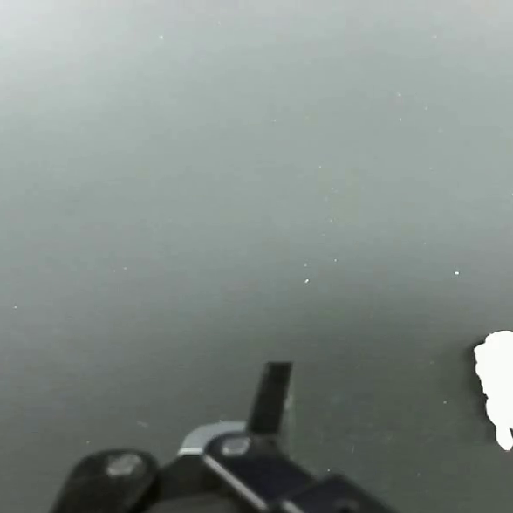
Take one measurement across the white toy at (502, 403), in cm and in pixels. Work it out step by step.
Actual size: about 10.1 cm
Edges: (498, 331), (505, 449)
Size in the image = sqrt((505 - 498)^2 + (449 - 331)^2) = 118 px
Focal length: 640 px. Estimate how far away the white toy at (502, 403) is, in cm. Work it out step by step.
Depth = focal length * actual size / size in the image = 640 * 10.1 / 118 = 54.8 cm
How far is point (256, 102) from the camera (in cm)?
47.1
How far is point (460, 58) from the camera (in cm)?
46.4
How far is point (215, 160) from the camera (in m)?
0.48
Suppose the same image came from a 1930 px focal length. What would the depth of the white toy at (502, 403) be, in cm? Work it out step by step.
Depth = focal length * actual size / size in the image = 1930 * 10.1 / 118 = 165.2 cm
